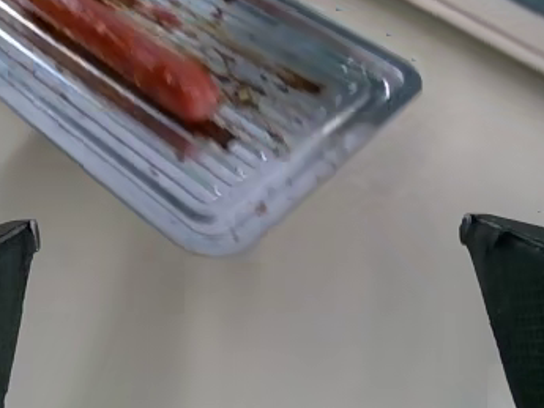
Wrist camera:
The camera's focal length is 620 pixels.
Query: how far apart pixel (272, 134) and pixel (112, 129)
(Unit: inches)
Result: That's roughly 2.1 in.
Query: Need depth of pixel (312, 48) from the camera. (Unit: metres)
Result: About 0.240 m from the camera.
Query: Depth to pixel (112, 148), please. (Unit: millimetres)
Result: Roughly 192 mm.
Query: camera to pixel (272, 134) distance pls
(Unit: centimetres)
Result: 20.8 cm or so.
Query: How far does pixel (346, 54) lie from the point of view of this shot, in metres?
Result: Approximately 0.237 m.
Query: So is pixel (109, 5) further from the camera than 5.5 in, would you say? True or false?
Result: True.
